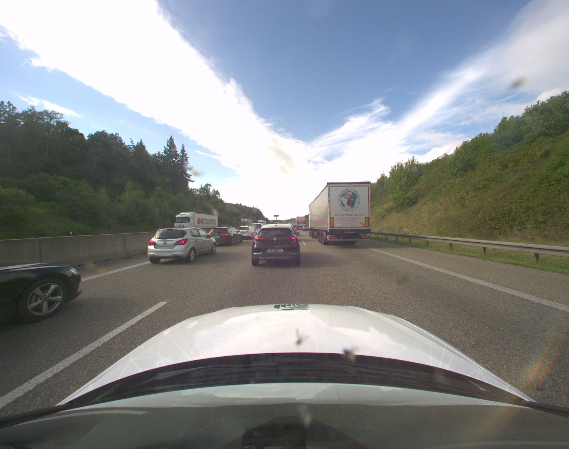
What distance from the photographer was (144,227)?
140 ft

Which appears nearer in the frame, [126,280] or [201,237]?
[126,280]

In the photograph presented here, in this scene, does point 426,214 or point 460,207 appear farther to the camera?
point 426,214

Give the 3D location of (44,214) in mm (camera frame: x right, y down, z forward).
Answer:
(-32203, -1140, 28113)

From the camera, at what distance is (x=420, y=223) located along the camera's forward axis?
2201 cm

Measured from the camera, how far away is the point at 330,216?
12702mm

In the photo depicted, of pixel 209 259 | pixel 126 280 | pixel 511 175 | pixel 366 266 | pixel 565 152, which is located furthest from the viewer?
pixel 511 175

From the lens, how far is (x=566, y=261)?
8342 millimetres

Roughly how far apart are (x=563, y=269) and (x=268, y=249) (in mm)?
9319

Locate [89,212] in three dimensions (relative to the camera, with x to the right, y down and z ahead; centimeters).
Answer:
(-3003, -154, 3205)

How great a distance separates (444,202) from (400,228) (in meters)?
5.14

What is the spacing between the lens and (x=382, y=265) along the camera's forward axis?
757 centimetres

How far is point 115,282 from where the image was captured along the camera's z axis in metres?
5.89

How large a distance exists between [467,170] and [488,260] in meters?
22.5

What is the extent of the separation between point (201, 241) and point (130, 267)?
107 inches

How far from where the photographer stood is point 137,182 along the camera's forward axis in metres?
70.5

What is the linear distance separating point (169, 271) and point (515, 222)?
17.6 metres

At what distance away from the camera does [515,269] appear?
22.3ft

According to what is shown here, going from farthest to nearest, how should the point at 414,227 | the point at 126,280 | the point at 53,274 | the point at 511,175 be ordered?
the point at 414,227 > the point at 511,175 > the point at 126,280 > the point at 53,274

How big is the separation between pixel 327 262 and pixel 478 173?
24.6 m

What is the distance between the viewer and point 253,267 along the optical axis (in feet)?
24.7

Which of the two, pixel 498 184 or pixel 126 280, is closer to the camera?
pixel 126 280

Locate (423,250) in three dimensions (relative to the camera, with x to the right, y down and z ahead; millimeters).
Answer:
(7516, 1479, 11835)
